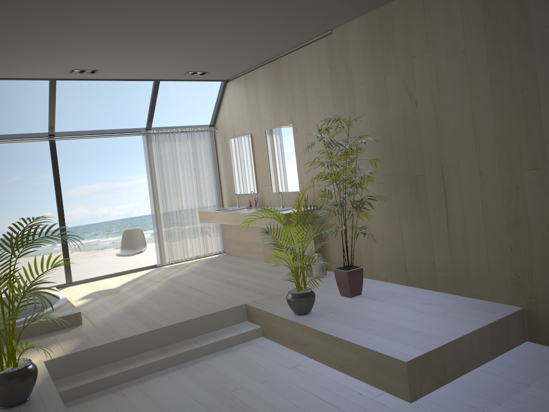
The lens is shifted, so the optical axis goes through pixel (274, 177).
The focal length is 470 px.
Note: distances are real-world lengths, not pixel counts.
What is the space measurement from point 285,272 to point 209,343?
1897 mm

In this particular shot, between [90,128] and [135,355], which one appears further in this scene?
[90,128]

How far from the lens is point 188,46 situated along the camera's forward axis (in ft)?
17.3

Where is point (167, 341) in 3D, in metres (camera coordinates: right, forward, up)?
(-0.97, 4.27, -1.48)

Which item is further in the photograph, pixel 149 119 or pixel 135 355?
pixel 149 119

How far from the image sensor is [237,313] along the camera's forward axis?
4671 mm

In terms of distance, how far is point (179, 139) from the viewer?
7.46m

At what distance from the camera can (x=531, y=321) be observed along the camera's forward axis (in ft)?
12.1

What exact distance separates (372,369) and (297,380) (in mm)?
592

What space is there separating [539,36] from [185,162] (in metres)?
5.33

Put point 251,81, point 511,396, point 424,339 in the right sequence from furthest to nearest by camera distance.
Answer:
point 251,81, point 424,339, point 511,396

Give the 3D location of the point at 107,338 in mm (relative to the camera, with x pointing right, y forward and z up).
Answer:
(-1451, 4123, -1400)

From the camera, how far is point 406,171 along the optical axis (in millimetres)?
4577

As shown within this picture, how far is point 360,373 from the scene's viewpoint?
337 cm

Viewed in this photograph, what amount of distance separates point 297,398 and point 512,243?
2.05 m

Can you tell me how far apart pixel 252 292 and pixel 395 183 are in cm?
191

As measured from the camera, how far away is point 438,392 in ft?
10.1

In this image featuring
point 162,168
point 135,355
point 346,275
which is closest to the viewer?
point 135,355

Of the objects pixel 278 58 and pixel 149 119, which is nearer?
pixel 278 58

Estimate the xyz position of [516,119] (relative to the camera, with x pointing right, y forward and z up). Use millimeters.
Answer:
(1846, 3619, 439)

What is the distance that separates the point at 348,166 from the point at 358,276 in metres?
1.06

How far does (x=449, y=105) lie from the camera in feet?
13.4

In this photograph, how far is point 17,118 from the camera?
1549 cm
